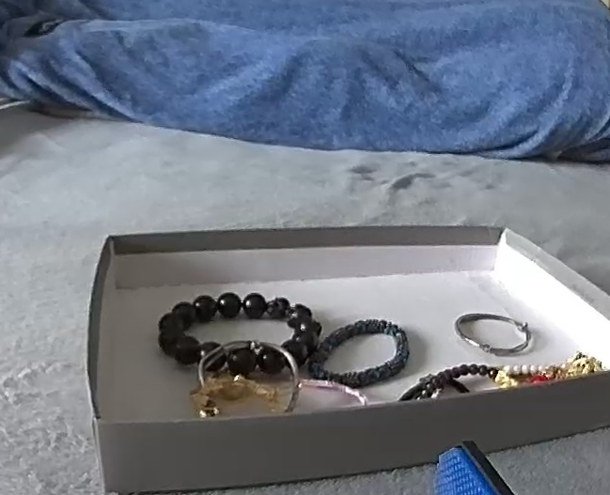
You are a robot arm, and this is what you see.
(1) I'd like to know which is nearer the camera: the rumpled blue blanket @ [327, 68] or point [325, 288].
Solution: point [325, 288]
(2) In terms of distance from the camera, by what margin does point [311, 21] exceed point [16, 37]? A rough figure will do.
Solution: 189 millimetres
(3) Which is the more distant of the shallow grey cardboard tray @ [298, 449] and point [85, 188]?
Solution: point [85, 188]
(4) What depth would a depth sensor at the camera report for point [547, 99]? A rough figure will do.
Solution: 937 millimetres
